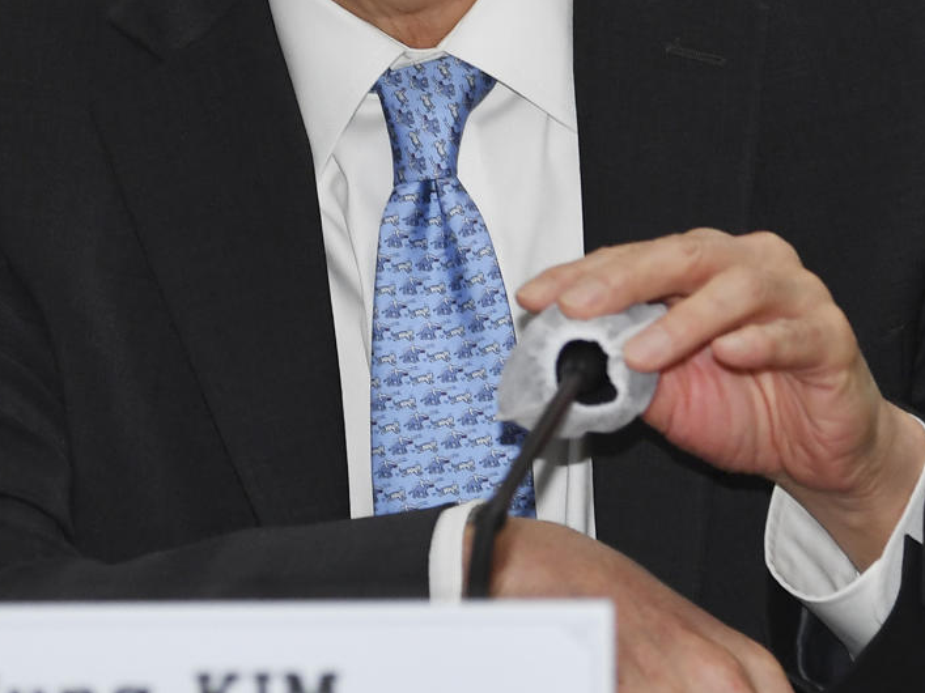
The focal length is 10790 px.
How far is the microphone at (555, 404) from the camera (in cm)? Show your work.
Edge pixels: (542, 312), (486, 598)
Real size parallel to the image plane ≈ 7.9 cm
Apparent size = √((542 − 486)² + (598 − 312)²) = 291 px
Distance from the camera = focal length × real size / apparent size = 10790 × 7.9 / 291 = 292.9 cm
